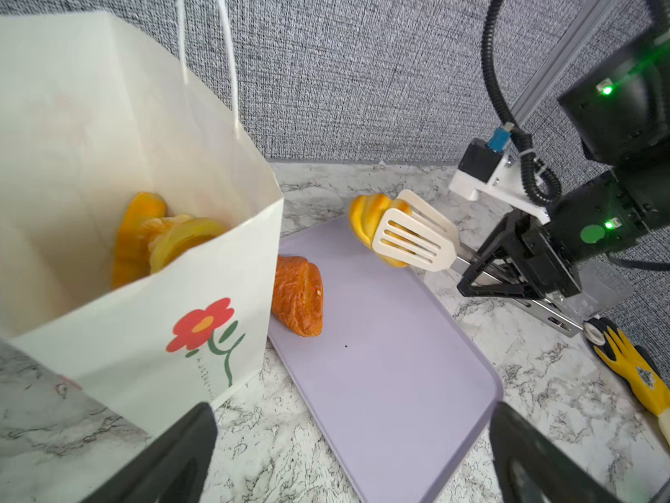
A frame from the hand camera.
Q: Please estimate how far the flat lilac plastic tray near <392, 370> lies from the glossy reddish-brown toy croissant near <299, 296>. Use mm. No need to be exact.
A: 164
Q: which is deeper the flat lilac plastic tray near <392, 370> or the golden-yellow twisted toy roll near <366, 213>
A: flat lilac plastic tray
Q: In terms of depth, which comes first from the camera: the spot at <532, 406> or the spot at <632, 319>?
A: spot at <532, 406>
